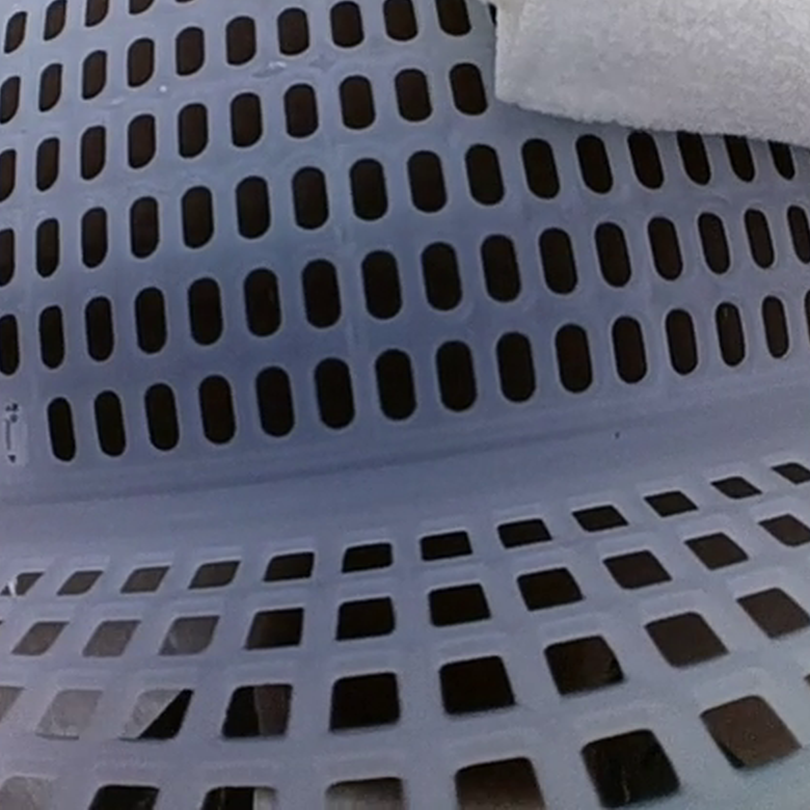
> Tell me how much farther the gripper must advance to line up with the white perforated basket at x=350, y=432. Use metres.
around 0.059 metres
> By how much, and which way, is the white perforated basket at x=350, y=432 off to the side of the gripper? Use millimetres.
left 16 millimetres
